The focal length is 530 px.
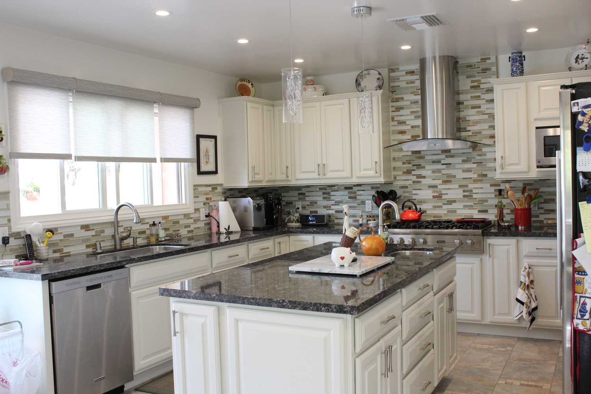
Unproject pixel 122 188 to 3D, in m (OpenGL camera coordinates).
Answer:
(-1.44, 0.07, -4.41)

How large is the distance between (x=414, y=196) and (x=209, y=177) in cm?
211

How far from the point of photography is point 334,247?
3609mm

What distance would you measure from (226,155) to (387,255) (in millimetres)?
2635

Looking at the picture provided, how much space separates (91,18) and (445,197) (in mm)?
3618

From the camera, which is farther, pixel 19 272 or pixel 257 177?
pixel 257 177

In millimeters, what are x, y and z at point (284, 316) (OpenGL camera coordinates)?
(-47, -501, -2219)

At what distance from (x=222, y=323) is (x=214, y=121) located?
3285 millimetres

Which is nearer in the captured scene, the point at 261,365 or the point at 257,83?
the point at 261,365

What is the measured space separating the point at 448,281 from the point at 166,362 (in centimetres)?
218

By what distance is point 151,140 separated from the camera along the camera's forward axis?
461 cm

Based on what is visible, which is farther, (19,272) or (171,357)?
(171,357)

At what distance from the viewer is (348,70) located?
556cm

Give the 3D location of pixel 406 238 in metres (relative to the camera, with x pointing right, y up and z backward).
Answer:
(1.00, -0.37, -4.81)

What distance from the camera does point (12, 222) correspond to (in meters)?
3.50

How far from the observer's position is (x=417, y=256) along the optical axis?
10.8ft

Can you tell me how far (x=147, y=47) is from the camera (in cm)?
428

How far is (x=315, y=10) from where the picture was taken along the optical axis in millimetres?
3500

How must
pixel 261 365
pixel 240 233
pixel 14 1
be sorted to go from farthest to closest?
pixel 240 233 → pixel 14 1 → pixel 261 365

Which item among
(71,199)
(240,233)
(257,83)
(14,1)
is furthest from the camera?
(257,83)

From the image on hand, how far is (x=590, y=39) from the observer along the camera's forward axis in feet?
15.0

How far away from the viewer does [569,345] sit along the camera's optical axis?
99.9 inches

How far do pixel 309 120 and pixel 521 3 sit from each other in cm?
249
